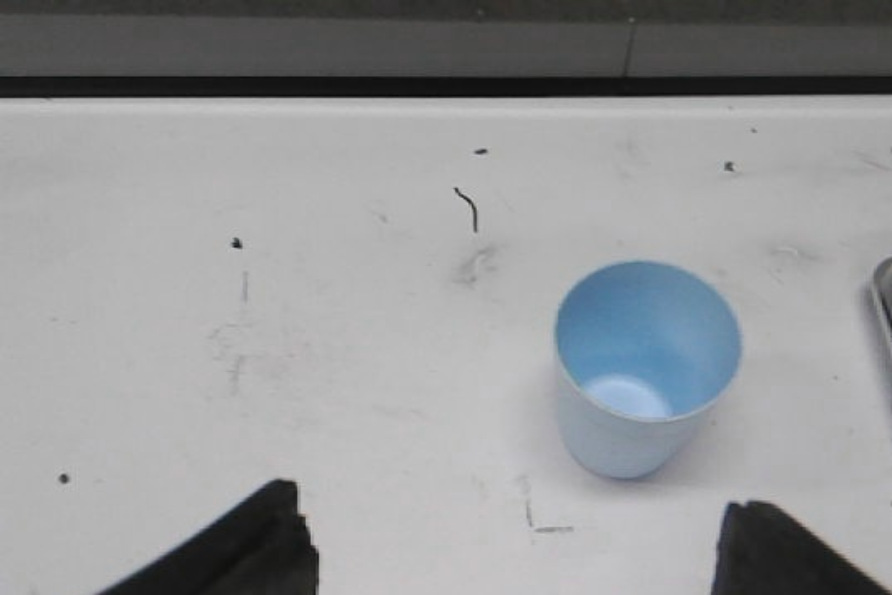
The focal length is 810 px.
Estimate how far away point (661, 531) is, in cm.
36.7
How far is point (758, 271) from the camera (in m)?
0.44
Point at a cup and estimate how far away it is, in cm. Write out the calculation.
Pixel: (648, 339)
Edge pixels: (647, 261), (647, 472)
Span in the image = 472 - 261 = 211 px
Actual span: about 9.4 cm
Distance = focal length * actual span / span in the image = 810 * 9.4 / 211 = 36.1 cm
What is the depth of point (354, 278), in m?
0.43
